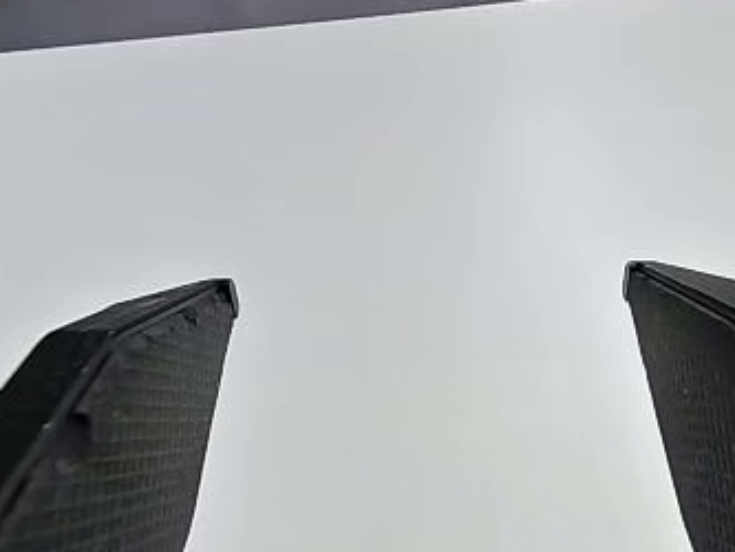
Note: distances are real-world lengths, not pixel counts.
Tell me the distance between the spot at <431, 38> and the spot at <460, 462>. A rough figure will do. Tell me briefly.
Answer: It comes to 32 cm.
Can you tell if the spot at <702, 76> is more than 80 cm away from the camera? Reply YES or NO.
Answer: NO
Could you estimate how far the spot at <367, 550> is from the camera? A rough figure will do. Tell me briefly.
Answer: Around 19 cm.
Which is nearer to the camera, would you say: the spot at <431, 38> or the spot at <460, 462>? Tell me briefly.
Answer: The spot at <460, 462> is closer to the camera.
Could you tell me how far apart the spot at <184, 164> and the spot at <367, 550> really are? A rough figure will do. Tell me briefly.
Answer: Straight line: 24 cm.
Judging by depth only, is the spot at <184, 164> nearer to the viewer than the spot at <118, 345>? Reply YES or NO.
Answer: NO
